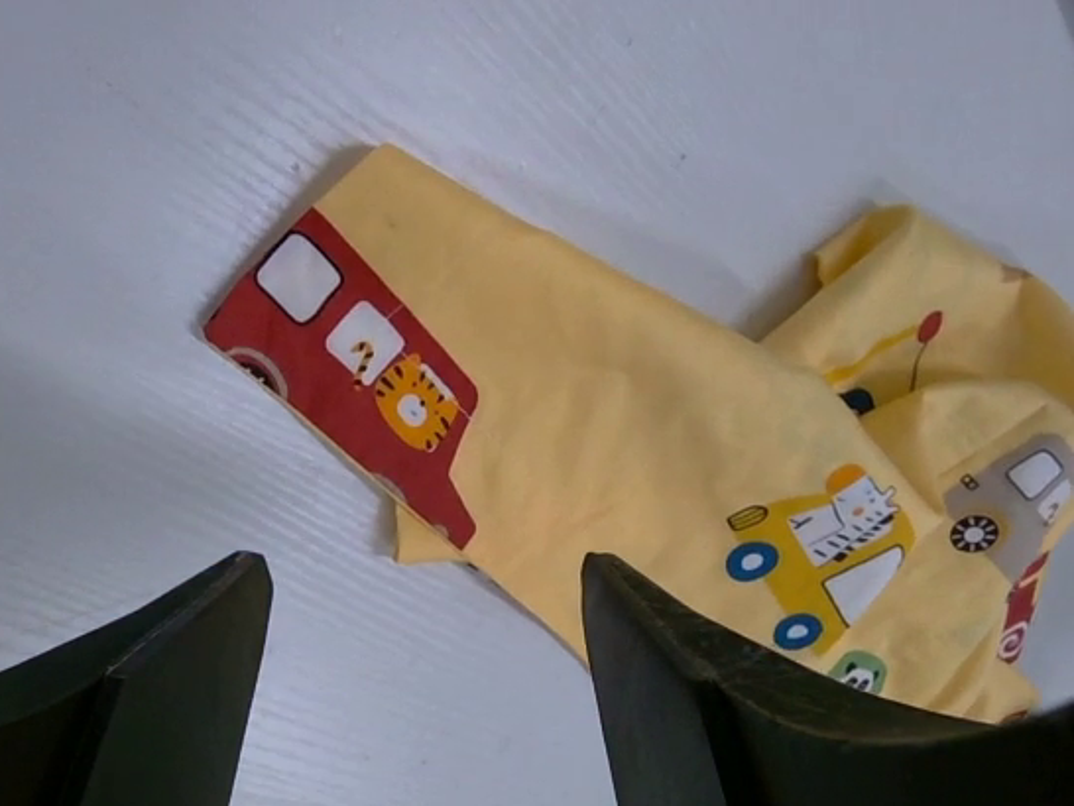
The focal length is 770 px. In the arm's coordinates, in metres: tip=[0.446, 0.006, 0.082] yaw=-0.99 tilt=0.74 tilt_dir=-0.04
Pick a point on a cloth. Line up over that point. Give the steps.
Cloth: pixel (844, 486)
Where the gripper would land: (309, 476)
Offset right in the picture ≈ 0.164 m
Offset up in the picture ≈ -0.017 m
Picture right, in the arm's axes = (cos(yaw), sin(yaw)) = (cos(-0.99), sin(-0.99)) = (0.549, -0.836)
Picture up, in the arm's axes = (-sin(yaw), cos(yaw)) = (0.836, 0.549)
Move = offset right × picture right + offset up × picture up = 0.164 × (0.549, -0.836) + (-0.017) × (0.836, 0.549) = (0.076, -0.146) m
New position = tip + move = (0.446, 0.006) + (0.076, -0.146) = (0.522, -0.140) m
Length of the move = √(0.076² + (-0.146)²) = 0.165 m
Lined up already (within 0.02 m)? 0.165 ≥ 0.02, so no
